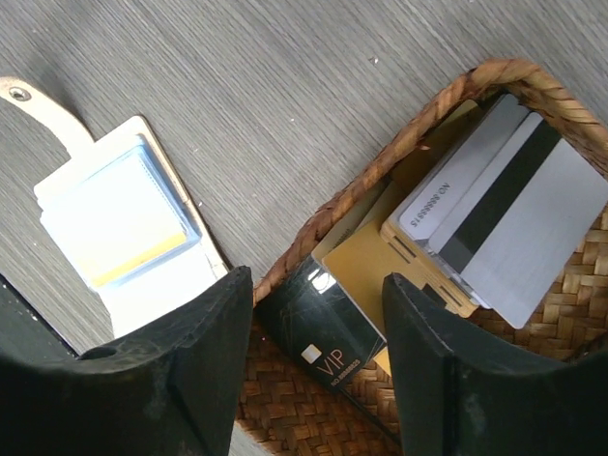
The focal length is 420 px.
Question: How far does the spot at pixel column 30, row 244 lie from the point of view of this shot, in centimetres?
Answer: About 31.0 cm from the camera.

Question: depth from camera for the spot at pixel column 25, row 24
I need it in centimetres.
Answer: The spot at pixel column 25, row 24 sits about 25.7 cm away.

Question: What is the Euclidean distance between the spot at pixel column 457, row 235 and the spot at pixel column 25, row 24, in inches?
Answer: Around 10.9 in, point to point.

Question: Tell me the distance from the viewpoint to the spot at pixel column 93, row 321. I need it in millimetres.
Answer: Its depth is about 315 mm.

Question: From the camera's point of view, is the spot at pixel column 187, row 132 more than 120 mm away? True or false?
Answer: true

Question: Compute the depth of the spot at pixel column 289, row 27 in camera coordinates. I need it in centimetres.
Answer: The camera is 21.4 cm from the spot at pixel column 289, row 27.

